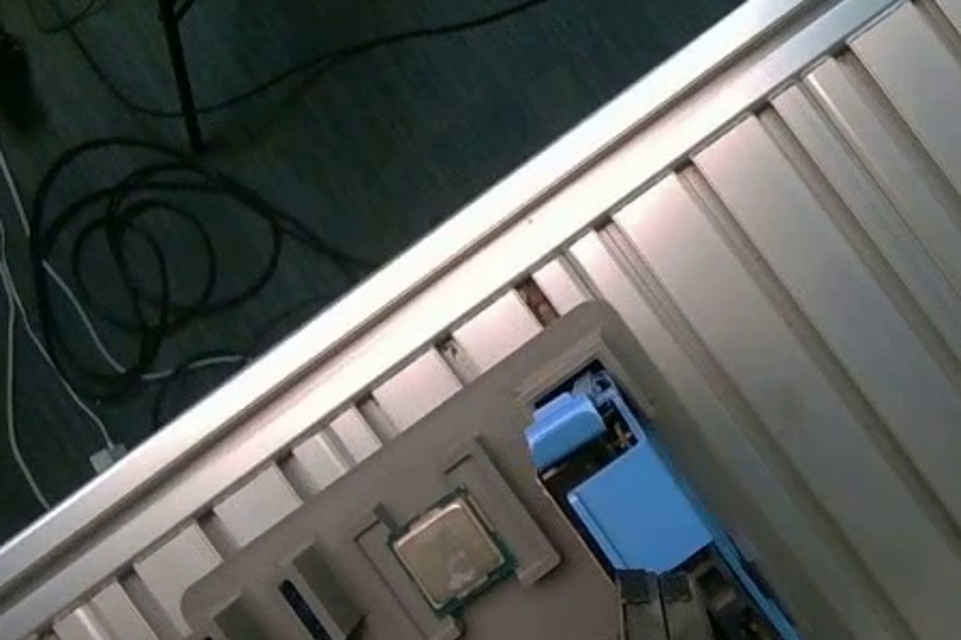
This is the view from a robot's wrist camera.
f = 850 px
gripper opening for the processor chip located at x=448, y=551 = 1.3 inches
